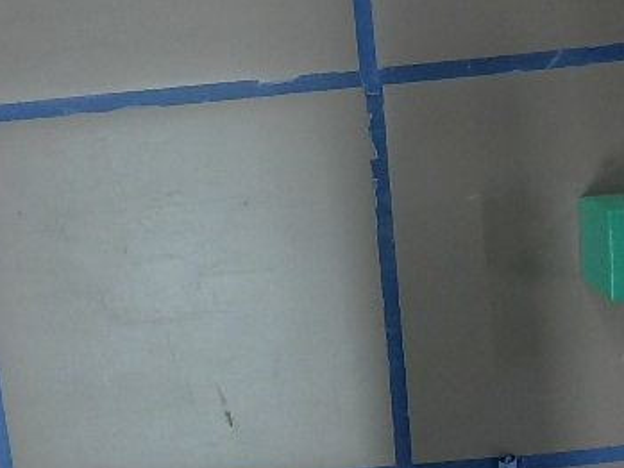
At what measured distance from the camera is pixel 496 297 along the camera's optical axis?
0.489 meters

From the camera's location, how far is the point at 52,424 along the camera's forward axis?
506 millimetres

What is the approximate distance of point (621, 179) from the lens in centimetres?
47.4

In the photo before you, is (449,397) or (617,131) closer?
(617,131)

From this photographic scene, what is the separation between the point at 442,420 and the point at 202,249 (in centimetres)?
17.7

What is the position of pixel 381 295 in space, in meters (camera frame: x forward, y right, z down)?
(0.489, 0.041, 0.036)

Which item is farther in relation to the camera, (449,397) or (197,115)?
(449,397)

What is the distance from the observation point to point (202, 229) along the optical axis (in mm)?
481

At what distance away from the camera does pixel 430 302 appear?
48.9 centimetres

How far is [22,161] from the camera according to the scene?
0.474 m

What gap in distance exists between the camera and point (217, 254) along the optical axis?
1.589 feet

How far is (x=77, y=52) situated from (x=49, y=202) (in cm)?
8.8

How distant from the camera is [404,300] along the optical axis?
489 mm

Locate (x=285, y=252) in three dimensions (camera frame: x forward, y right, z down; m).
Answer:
(0.484, -0.016, 0.011)

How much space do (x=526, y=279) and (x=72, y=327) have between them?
0.269m

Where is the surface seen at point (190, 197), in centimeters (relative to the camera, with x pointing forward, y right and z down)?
(47.8, -7.0, -2.1)

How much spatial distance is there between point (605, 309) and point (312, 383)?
17.9 cm

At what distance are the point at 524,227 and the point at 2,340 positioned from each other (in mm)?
314

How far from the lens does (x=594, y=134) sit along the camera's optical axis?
1.539 ft

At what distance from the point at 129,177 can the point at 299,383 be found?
15.7 centimetres
